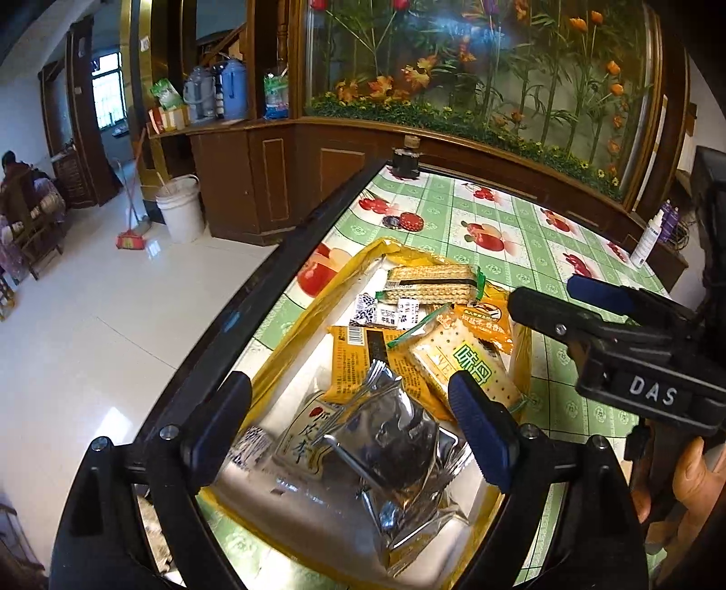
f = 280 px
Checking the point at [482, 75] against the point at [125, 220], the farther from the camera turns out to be the point at [125, 220].
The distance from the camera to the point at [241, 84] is 1.06 metres.
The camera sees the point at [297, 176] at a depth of 1.39 metres.
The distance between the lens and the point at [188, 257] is 1.52 metres.
